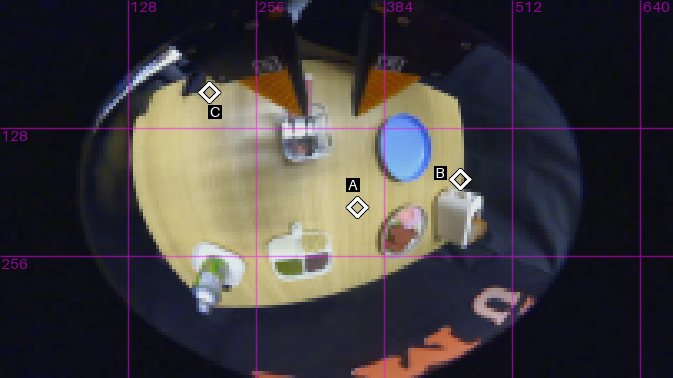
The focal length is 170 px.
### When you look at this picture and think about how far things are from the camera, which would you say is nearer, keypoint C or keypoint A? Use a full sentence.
Of the two, keypoint C and keypoint A, the one nearest the camera is keypoint C.

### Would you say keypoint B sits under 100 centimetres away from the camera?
Yep.

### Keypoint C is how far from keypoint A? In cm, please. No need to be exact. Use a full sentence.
Measured point to point, keypoint A and keypoint C are 48 centimetres apart.

